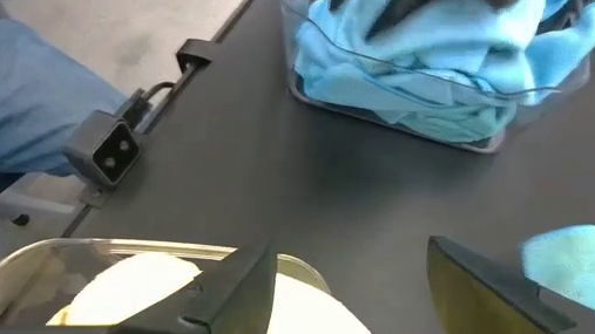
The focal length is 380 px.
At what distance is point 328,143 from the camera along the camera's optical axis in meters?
0.37

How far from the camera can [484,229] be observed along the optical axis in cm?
33.0

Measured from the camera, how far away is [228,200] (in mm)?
336

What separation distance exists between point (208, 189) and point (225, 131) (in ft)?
0.21

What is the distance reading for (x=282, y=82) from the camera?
0.41 m

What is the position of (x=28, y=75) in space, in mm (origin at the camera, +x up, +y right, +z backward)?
(145, -427, -633)

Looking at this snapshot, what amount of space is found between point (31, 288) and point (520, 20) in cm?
40.8

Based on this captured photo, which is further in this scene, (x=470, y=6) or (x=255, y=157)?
(x=255, y=157)

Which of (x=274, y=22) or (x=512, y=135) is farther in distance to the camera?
(x=274, y=22)

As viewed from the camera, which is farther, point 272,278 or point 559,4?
point 559,4

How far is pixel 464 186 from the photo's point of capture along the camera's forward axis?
35.2cm

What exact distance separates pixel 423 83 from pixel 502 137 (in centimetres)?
15.4

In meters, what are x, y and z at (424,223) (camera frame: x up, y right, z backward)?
(-0.050, 0.113, -0.331)

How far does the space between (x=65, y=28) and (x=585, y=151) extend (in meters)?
1.86

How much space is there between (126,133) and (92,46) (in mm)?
1499

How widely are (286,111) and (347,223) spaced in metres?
0.13

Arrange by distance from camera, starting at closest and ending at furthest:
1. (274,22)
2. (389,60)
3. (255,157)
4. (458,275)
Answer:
(458,275)
(389,60)
(255,157)
(274,22)

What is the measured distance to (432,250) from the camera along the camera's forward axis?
101 millimetres

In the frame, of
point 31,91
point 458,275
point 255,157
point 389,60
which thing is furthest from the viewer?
point 31,91

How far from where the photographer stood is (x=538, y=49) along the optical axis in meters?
0.30

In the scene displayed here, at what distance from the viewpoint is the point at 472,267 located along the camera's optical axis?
0.264 ft

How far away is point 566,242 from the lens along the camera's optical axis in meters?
0.26

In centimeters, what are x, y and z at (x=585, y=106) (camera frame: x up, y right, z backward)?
(7.0, 32.9, -41.5)
